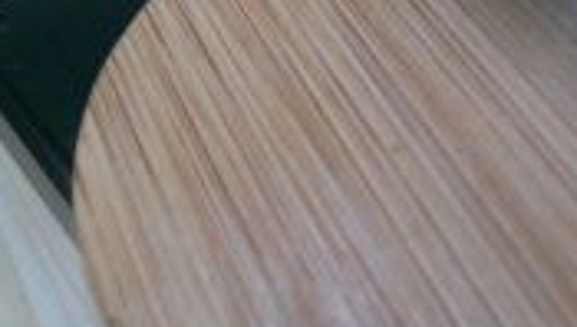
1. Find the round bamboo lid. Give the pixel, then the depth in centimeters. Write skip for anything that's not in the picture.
(548,219), 6 centimeters
